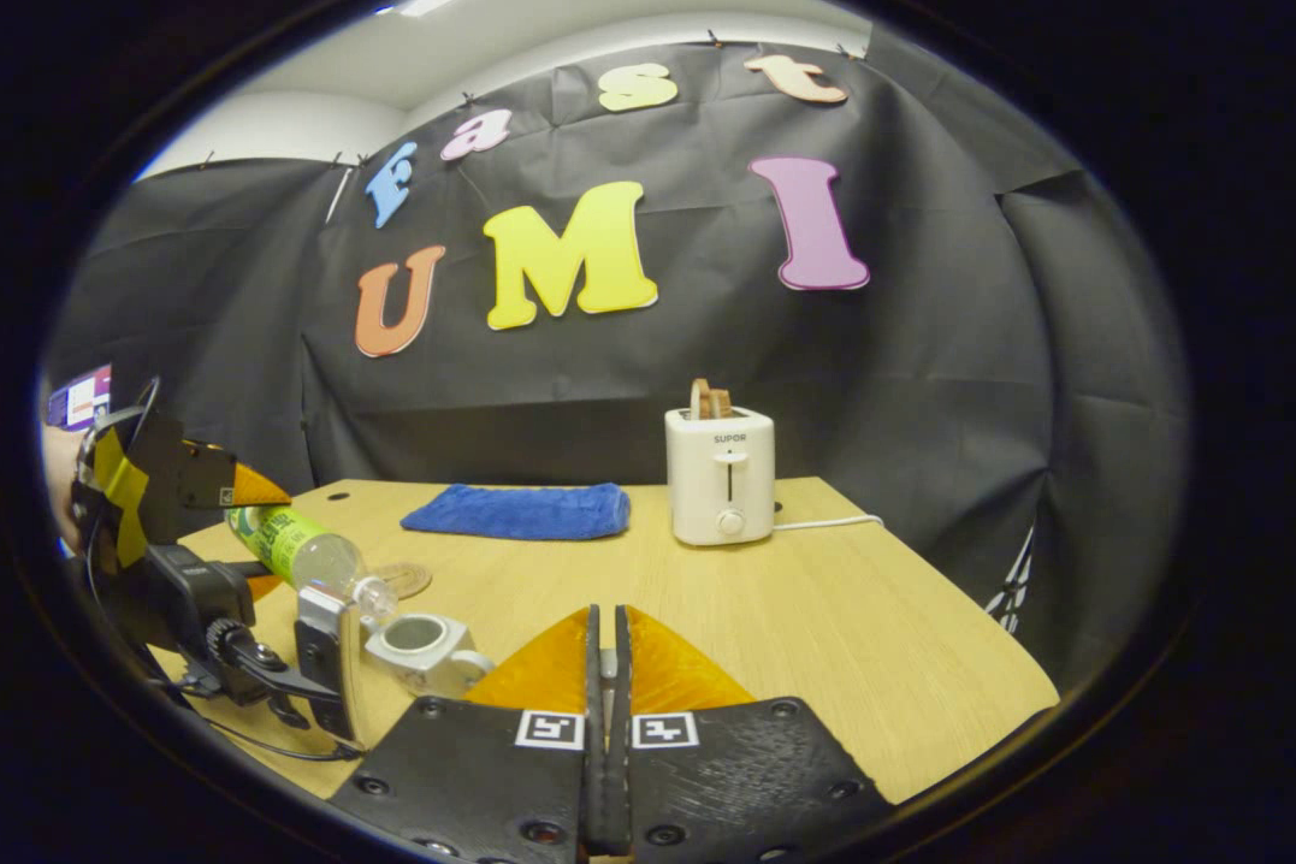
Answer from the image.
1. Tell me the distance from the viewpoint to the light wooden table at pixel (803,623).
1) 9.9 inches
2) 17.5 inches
1
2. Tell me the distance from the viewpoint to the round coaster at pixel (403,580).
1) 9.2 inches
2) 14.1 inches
2
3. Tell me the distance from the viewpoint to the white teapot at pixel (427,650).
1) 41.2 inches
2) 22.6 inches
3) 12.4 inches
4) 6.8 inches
4
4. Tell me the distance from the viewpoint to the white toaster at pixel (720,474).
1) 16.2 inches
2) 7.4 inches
1
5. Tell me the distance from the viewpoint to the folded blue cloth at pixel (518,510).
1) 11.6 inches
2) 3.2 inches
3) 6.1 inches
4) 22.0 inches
4
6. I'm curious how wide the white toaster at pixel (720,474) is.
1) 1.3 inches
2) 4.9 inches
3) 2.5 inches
2
